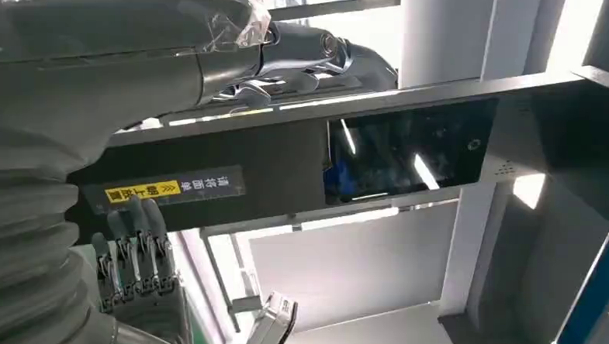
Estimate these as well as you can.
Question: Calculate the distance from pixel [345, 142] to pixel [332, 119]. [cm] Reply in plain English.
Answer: Measured point to point, pixel [345, 142] and pixel [332, 119] are 4 centimeters apart.

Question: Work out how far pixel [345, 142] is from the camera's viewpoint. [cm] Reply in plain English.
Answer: Seen from the camera, pixel [345, 142] lies at a depth of 43 centimeters.

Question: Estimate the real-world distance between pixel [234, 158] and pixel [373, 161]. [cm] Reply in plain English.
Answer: The estimated distance from pixel [373, 161] to pixel [234, 158] is 18 centimeters.

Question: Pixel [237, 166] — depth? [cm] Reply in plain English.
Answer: Measured from the camera, pixel [237, 166] is 43 centimeters away.

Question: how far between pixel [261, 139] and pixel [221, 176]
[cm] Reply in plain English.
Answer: Pixel [261, 139] and pixel [221, 176] are 8 centimeters apart.

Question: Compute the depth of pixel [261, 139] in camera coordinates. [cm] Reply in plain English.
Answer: Pixel [261, 139] appears at a camera distance of 42 centimeters.

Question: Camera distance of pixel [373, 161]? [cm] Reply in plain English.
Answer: The image puts pixel [373, 161] at a depth of 45 centimeters.

